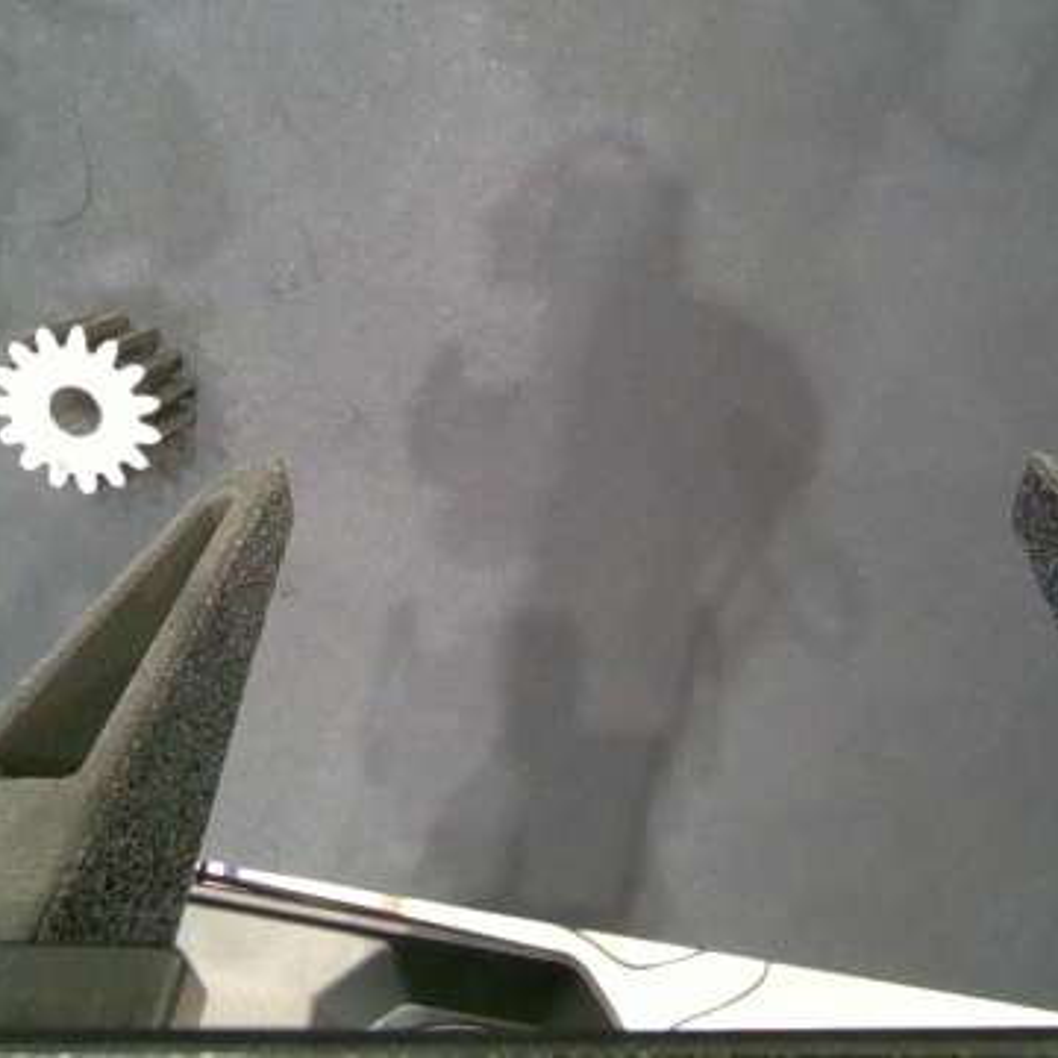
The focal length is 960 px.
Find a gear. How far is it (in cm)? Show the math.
Position in the image: (98, 392)
Edges: (1, 439), (181, 367)
Apparent size = √((181 − 1)² + (439 − 367)²) = 194 px
True size ≈ 5.5 cm
Depth = focal length × true size ÷ apparent size = 960 × 5.5 ÷ 194 = 27.2 cm
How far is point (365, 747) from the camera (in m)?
0.352
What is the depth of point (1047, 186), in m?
0.281
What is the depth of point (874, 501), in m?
0.316
